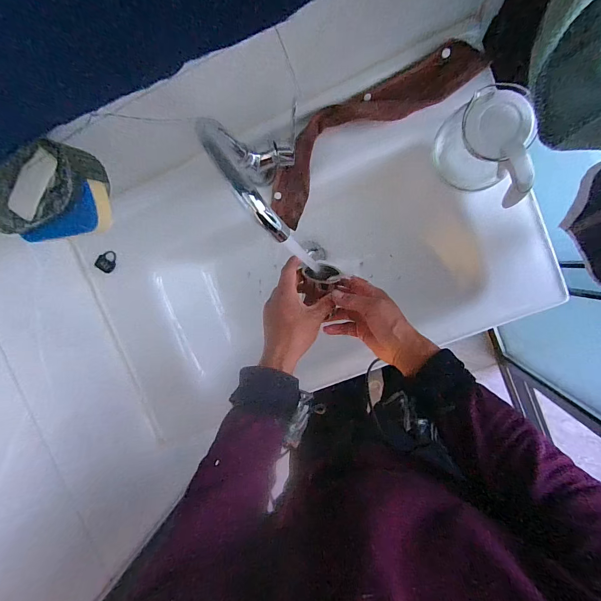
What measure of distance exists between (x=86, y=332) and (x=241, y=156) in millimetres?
421

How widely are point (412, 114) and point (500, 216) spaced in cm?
22.0

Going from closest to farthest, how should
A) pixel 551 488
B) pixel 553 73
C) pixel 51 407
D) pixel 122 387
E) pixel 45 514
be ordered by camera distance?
pixel 551 488, pixel 553 73, pixel 45 514, pixel 51 407, pixel 122 387

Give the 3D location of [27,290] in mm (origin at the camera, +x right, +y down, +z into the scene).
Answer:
(-430, -16, 565)

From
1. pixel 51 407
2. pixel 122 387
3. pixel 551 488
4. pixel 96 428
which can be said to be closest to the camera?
pixel 551 488

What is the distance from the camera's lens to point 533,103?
380 millimetres

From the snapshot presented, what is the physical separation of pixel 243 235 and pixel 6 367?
425 mm

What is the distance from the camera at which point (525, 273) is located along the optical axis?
1.709 feet

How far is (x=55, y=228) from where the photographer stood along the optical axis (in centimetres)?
41.2

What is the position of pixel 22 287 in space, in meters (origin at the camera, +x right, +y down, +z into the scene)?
(-0.433, -0.020, 0.559)

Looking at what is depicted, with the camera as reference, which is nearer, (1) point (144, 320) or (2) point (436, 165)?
(2) point (436, 165)

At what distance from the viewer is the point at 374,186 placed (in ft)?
2.055

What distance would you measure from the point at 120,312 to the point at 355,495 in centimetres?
54.7

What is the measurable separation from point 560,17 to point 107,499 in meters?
0.837

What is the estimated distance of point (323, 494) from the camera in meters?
0.355

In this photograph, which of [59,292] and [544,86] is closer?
[544,86]

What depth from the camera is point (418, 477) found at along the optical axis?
35.7 cm

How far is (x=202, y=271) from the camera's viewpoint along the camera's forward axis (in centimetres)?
70.0

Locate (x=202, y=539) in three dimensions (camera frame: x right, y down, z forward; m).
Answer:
(-0.087, 0.218, 0.311)

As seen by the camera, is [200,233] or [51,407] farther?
[200,233]

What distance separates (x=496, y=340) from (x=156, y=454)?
45.28 inches

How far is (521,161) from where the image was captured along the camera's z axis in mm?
401

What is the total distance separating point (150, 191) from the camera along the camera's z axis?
615 mm
